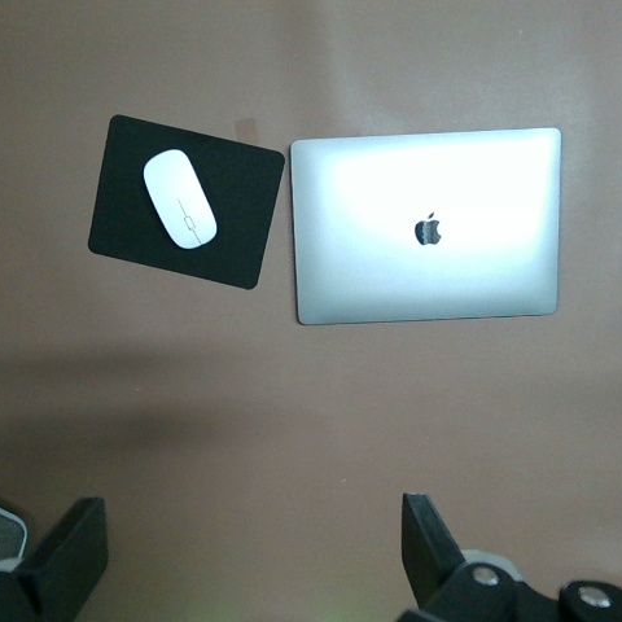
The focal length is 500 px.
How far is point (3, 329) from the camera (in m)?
0.62
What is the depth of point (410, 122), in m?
0.57
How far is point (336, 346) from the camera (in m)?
0.60
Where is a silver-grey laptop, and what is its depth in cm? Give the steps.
Location: (423, 226)
Endpoints: (294, 232), (558, 220)
Size in pixels = sqrt((558 - 294)**2 + (232 - 220)**2) = 264 px
True size ~ 30.2 cm
Distance from the camera = focal length * true size / size in pixels = 500 * 30.2 / 264 = 57.2 cm
